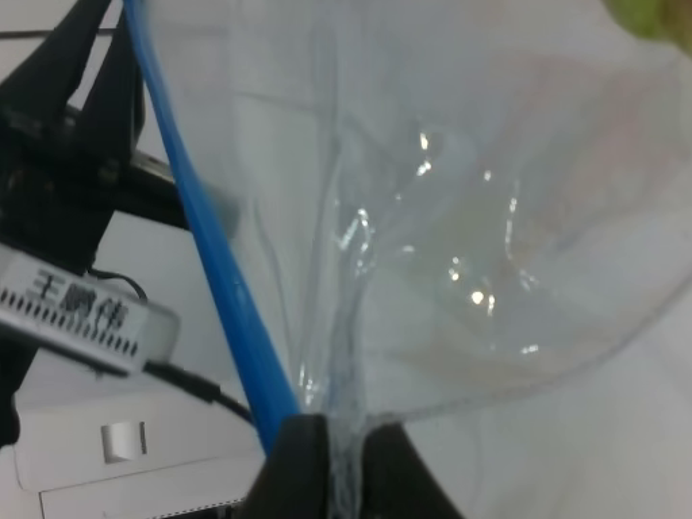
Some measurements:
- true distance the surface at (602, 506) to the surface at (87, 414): 1.31 metres
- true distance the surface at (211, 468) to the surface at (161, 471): 0.09 metres
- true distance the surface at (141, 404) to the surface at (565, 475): 1.27 metres
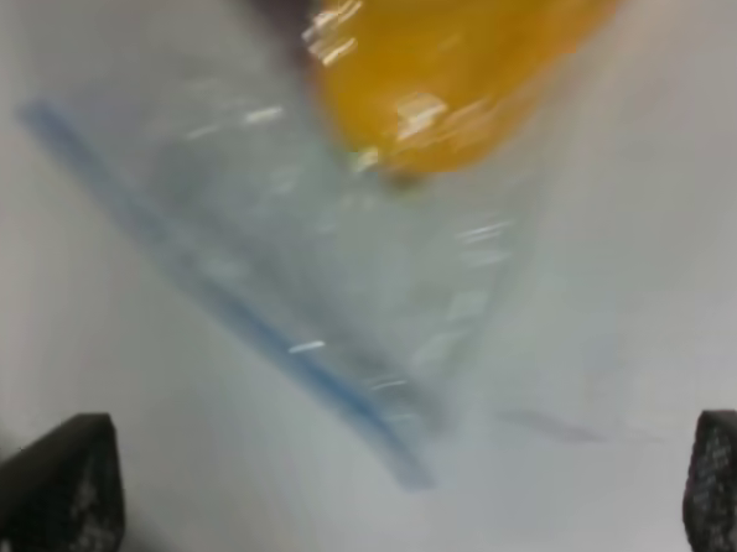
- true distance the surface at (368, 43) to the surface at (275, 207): 0.13 metres
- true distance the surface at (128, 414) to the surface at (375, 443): 0.19 metres
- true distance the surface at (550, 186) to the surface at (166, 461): 0.29 metres
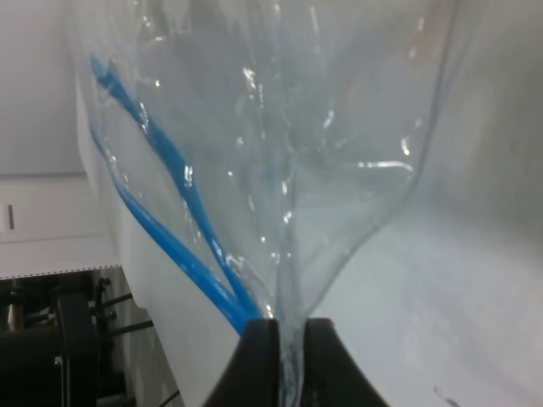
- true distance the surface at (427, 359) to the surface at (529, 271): 0.05 metres
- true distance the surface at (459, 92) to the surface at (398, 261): 0.05 metres
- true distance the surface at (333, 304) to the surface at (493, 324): 0.08 metres
